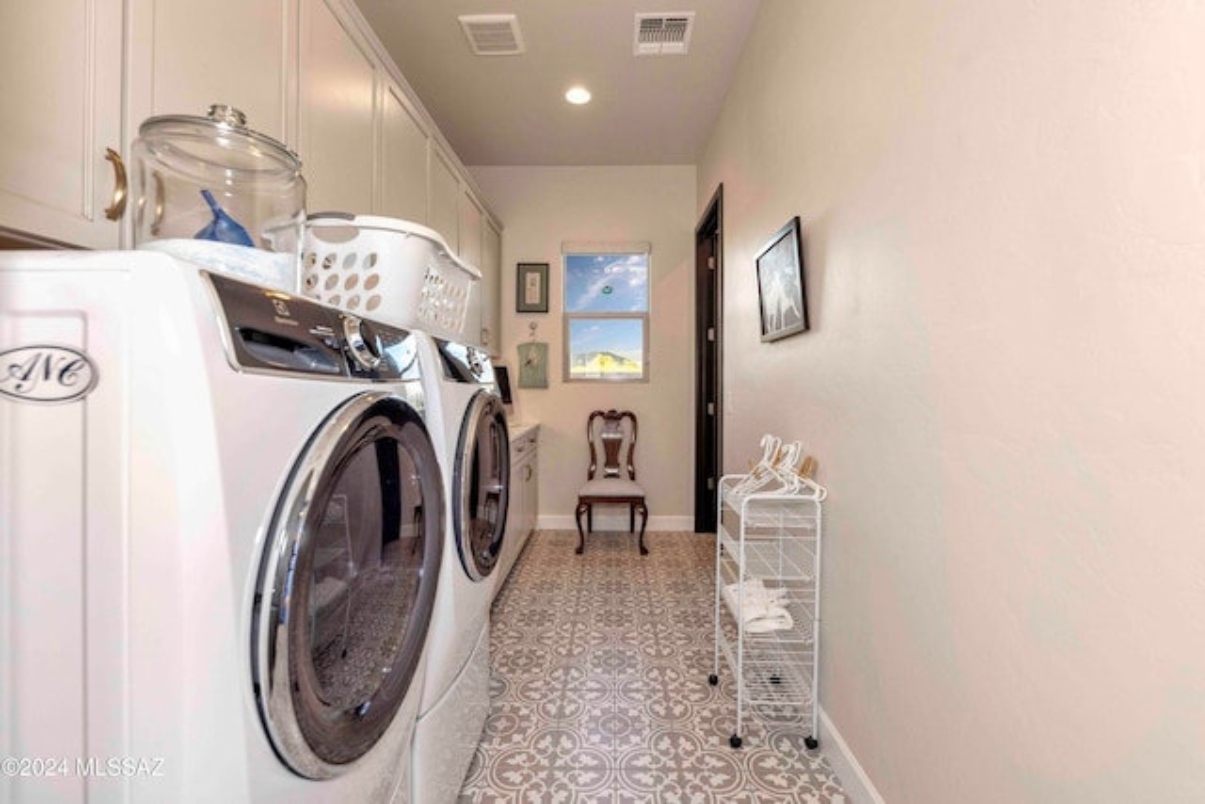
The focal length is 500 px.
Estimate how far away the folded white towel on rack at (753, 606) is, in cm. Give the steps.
Edge pixels: (723, 601), (790, 601)
Actual span ≈ 22.0 cm
Apparent span = 790 - 723 = 67 px
Depth = focal length × actual span / apparent span = 500 × 22.0 / 67 = 164.2 cm
